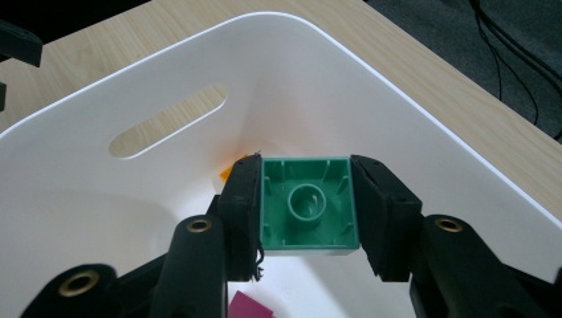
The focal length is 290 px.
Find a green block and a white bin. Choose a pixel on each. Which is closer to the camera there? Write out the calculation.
Green block: at (306, 220), depth ≈ 8.9 cm
White bin: at (94, 206), depth ≈ 18.4 cm
Compare the depths: 8.9 < 18.4
Closer: green block
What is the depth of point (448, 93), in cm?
32.5
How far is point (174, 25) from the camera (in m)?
0.376
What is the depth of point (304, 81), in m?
0.190
